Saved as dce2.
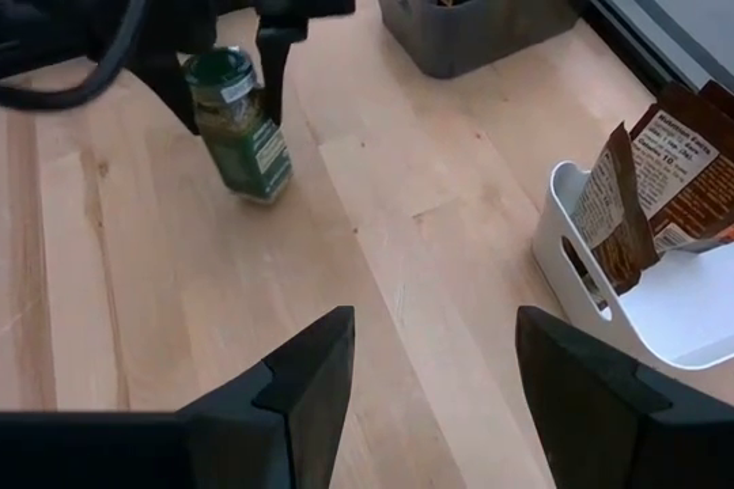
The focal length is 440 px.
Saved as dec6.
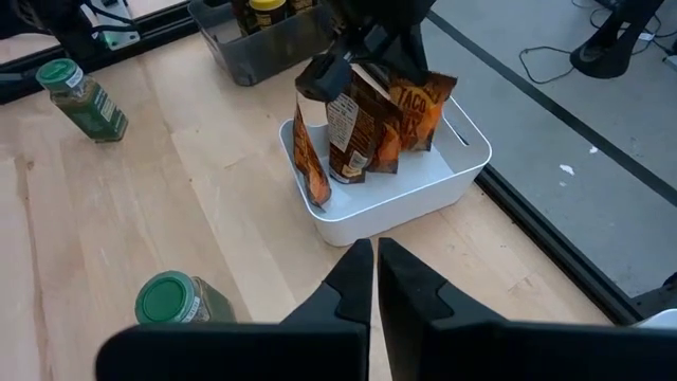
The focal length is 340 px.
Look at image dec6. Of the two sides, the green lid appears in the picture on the left.
